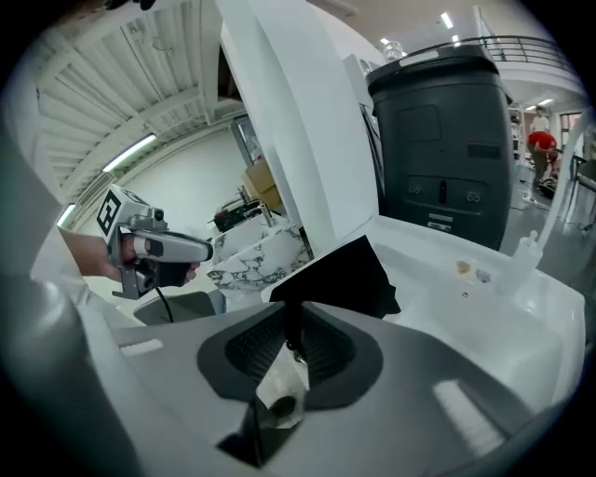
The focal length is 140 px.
How far into the scene is the point at column 200, row 234, counting from the camera? Use meters.
Answer: 3.46 m
How much depth separates the point at column 336, row 115 from the point at column 212, row 141? Use meters.
Answer: 2.61 m
Not the pixel distance, the real one: how far is the point at column 237, row 235 from the point at column 244, row 189? Use meters.
Answer: 1.13 m
What is the distance between the point at column 212, row 141 and the point at column 200, row 234, measured point to point? Use meters.
Answer: 2.51 m
What's the camera's distance to the point at column 244, row 189? Use meters.
Answer: 1.85 m
